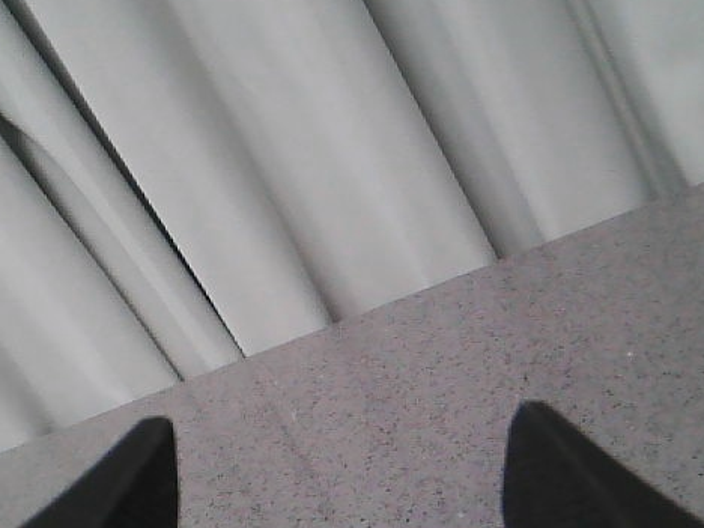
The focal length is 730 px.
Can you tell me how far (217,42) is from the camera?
2.126ft

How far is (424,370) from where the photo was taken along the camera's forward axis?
55.6 centimetres

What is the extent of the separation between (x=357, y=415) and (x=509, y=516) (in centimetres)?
43.7

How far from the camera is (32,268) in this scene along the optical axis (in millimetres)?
713

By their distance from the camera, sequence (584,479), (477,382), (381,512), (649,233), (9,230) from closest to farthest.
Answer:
(584,479), (381,512), (477,382), (649,233), (9,230)

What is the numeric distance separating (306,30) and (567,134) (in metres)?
0.23

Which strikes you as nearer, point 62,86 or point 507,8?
point 507,8

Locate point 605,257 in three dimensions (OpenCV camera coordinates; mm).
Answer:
(198, -5, 581)

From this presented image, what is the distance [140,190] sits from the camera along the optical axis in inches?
26.93

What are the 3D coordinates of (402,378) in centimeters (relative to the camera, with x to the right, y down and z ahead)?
(3.8, 8.7, 56.0)

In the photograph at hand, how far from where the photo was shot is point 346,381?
59.6 cm

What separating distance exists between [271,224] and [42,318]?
264 mm

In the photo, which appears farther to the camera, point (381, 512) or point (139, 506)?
point (381, 512)

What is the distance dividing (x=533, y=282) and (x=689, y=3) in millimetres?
241

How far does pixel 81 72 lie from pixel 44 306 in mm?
245

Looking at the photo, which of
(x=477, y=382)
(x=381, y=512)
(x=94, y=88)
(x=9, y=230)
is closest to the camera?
(x=381, y=512)

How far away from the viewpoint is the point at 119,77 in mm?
626

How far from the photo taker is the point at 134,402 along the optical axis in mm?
761

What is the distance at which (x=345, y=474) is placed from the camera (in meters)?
0.49

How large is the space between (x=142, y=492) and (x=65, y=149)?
62.4 cm

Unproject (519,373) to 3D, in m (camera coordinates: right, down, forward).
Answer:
(0.113, 0.074, 0.497)

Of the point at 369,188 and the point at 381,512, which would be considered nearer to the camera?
the point at 381,512

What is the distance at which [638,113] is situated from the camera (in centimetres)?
62.7
